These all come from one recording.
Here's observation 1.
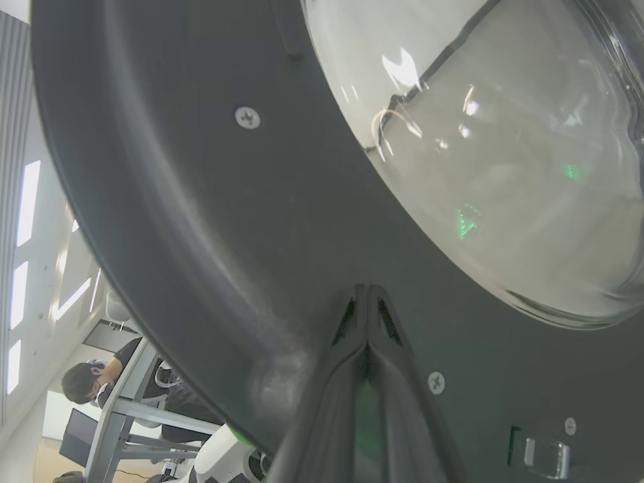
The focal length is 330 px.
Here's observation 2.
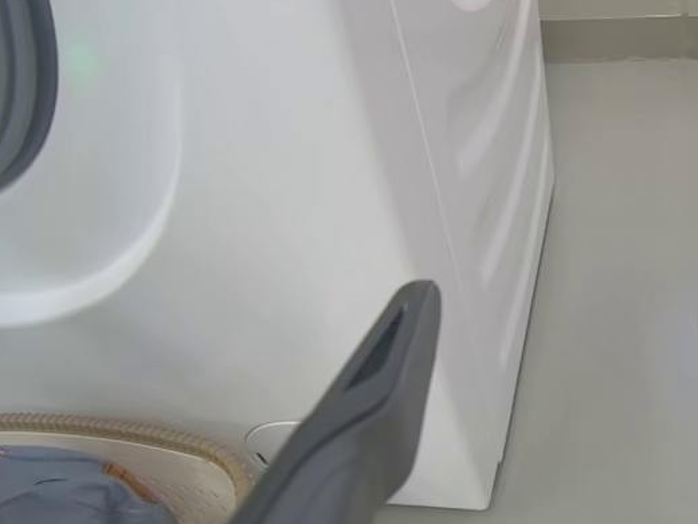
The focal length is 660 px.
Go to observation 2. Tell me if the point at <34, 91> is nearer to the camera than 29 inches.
yep
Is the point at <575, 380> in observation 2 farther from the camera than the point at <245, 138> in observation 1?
yep
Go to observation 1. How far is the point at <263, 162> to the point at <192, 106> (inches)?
1.1
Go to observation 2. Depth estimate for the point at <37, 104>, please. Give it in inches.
13.8
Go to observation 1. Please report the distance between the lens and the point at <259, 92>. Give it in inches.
4.8
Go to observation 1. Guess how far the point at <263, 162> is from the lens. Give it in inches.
4.6
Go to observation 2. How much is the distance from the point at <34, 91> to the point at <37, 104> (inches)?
0.4
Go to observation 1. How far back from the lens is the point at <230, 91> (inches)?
4.7
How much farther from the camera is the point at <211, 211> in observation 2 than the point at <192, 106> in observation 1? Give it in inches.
8.8
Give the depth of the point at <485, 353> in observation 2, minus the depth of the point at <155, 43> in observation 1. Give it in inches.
13.3
